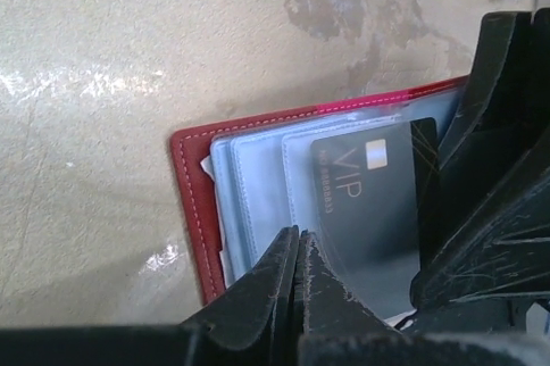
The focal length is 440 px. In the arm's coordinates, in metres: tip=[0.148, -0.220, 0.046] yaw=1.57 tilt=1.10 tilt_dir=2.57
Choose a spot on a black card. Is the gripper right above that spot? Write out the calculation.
Black card: pixel (375, 176)
Where the gripper would land: (250, 231)
Offset right in the image ~ 0.040 m
Offset up in the image ~ 0.020 m
Image right, in the arm's axes = (cos(yaw), sin(yaw)) = (cos(1.57), sin(1.57)) = (0.001, 1.000)
Image up, in the arm's axes = (-sin(yaw), cos(yaw)) = (-1.000, 0.001)
Move = offset right * image right + offset up * image up = 0.040 * (0.001, 1.000) + 0.020 * (-1.000, 0.001) = (-0.020, 0.040) m
Goal = tip + move = (0.148, -0.220) + (-0.020, 0.040) = (0.128, -0.180) m
Distance to move = sqrt((-0.020)**2 + 0.040**2) = 0.045 m
Lined up (within 0.02 m)? 0.045 >= 0.02, so no
